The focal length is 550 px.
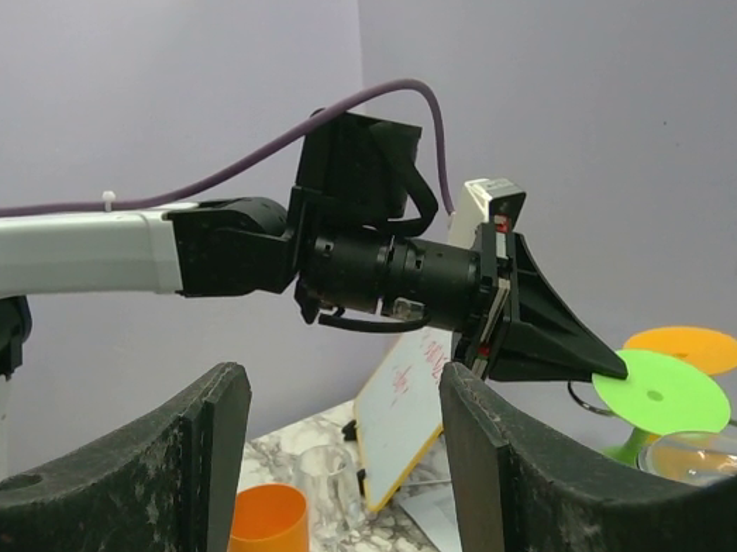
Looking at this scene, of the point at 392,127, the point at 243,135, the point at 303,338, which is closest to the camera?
the point at 392,127

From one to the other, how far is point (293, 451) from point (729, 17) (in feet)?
2.719

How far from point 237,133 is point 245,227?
25.11 inches

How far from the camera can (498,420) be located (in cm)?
9.8

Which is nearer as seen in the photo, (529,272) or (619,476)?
(619,476)

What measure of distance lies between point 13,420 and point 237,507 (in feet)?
1.443

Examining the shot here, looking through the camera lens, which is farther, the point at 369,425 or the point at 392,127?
the point at 369,425

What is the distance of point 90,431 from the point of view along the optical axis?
829 mm

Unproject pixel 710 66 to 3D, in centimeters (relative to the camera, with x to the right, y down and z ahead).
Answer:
(38.1, -23.3, 62.4)

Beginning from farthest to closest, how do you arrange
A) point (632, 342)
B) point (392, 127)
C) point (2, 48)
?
point (2, 48)
point (632, 342)
point (392, 127)

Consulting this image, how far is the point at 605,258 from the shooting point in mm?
771

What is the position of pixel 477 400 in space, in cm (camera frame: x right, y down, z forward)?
(2.2, 2.5, 11.0)

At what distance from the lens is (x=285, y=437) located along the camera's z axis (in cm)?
96.5

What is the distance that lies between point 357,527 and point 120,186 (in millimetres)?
595

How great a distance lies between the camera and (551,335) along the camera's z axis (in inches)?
13.44

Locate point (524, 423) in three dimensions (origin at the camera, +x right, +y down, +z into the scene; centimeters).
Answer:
(2.8, 2.6, 9.7)

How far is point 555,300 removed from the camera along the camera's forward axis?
0.363m

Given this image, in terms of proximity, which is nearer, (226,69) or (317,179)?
(317,179)

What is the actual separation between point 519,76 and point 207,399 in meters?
0.808

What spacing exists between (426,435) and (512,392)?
32.1cm

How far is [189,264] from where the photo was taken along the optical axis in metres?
0.353

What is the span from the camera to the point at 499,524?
8.1 centimetres

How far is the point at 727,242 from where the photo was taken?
0.648 meters
